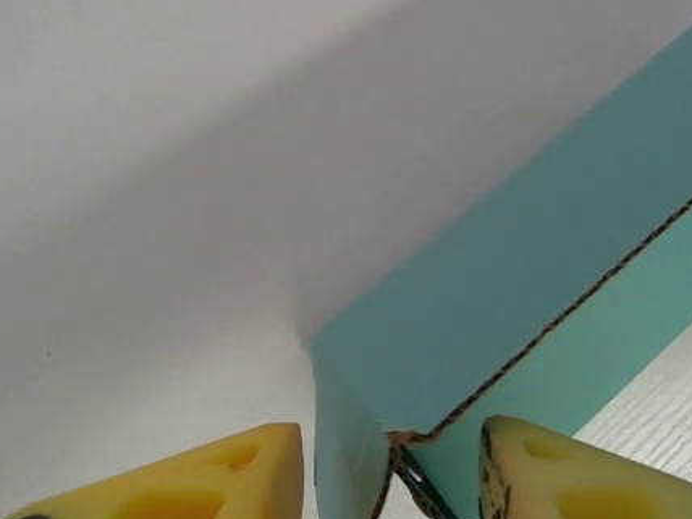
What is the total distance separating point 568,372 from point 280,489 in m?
0.16

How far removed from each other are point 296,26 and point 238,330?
0.365 ft

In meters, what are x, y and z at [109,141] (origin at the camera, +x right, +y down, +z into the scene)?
(-0.082, -0.041, 0.222)

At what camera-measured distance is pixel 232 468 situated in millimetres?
80

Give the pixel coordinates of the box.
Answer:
[599,233]

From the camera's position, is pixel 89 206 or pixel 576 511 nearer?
pixel 576 511

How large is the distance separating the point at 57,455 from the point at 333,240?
0.11m

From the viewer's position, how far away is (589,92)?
9.19 inches

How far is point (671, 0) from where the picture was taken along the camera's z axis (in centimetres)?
23.9

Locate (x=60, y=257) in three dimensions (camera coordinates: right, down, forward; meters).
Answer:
(-0.095, -0.001, 0.217)

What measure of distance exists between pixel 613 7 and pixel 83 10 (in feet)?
0.66

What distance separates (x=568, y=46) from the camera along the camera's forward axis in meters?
0.23

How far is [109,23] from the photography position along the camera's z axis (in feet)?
0.74

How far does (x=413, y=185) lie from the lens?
226 millimetres

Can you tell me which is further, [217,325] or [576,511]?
[217,325]

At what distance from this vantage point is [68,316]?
215 millimetres

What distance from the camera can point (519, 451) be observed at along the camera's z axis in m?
0.08
